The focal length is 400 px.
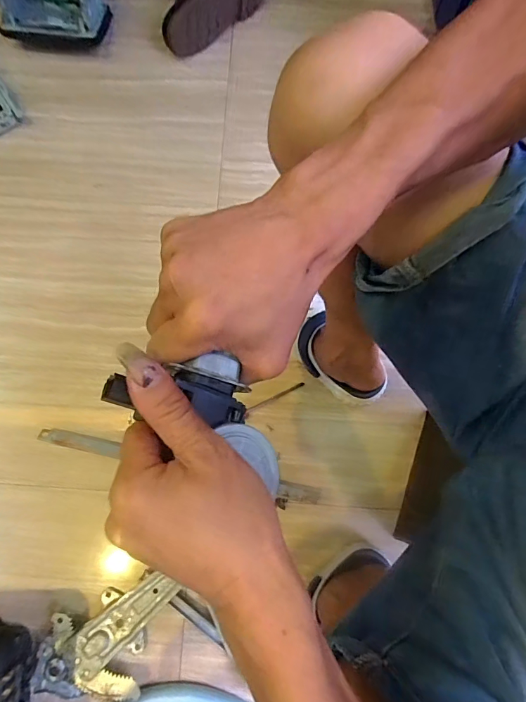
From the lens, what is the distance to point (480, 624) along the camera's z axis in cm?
29.2

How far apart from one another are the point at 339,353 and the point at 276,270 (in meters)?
0.394

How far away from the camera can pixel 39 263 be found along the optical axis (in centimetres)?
75.3

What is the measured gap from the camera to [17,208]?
2.588 ft

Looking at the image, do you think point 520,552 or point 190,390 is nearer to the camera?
point 190,390

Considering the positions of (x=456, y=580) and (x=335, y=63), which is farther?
(x=456, y=580)

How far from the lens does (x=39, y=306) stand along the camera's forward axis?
0.724 m

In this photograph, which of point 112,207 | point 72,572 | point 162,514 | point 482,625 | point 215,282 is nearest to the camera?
point 162,514

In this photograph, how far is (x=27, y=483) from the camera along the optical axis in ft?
2.037

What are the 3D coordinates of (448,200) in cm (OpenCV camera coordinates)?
(13.5, -10.6, 32.4)

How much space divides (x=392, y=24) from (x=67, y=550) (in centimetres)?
72.6

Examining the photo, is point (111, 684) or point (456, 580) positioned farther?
point (111, 684)

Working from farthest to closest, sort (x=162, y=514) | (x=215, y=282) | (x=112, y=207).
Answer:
1. (x=112, y=207)
2. (x=215, y=282)
3. (x=162, y=514)

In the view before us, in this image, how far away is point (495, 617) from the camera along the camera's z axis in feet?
0.973

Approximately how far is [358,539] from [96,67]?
1031 millimetres

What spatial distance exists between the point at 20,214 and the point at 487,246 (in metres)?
0.804

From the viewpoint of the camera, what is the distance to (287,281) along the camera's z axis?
22.6cm

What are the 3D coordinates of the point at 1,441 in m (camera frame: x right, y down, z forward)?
(-0.445, 0.157, 0.638)

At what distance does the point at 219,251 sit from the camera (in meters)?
0.219

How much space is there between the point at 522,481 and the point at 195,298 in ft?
1.085

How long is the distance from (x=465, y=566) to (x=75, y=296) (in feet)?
2.345

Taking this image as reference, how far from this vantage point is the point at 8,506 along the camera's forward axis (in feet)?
1.999

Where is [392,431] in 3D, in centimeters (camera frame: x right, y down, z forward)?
(22.1, 14.5, 69.4)
